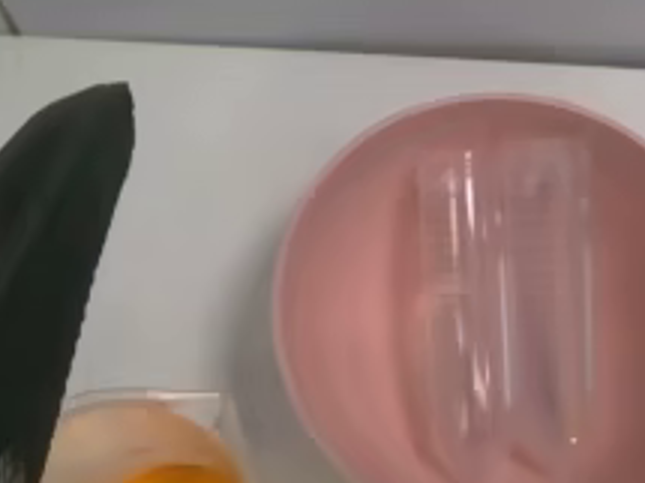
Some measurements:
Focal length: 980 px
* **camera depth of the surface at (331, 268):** 13.2 in
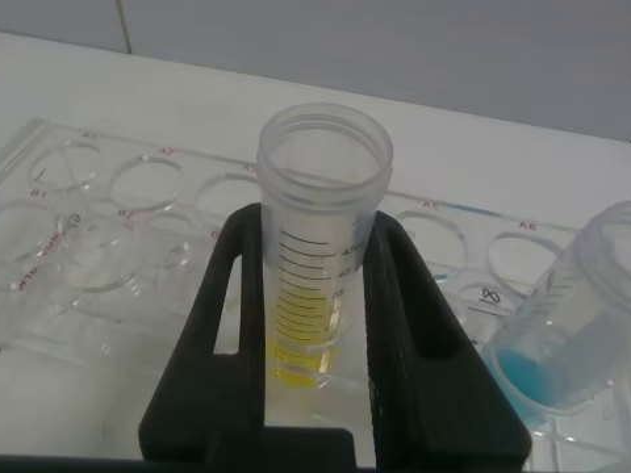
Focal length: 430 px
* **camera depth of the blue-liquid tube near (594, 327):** 4.2 in
